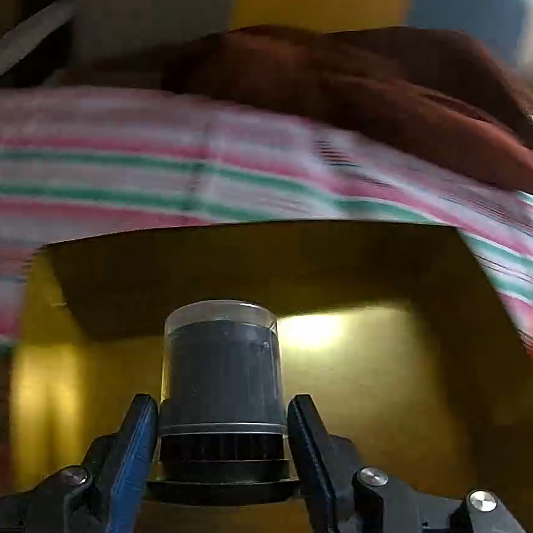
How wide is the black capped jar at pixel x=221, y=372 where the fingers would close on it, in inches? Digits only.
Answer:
1.5
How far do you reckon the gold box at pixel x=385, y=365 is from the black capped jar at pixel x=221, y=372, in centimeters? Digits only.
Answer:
15.5
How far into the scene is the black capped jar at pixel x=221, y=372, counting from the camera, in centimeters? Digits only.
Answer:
10.9
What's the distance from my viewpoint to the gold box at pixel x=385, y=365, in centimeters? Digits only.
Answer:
22.3
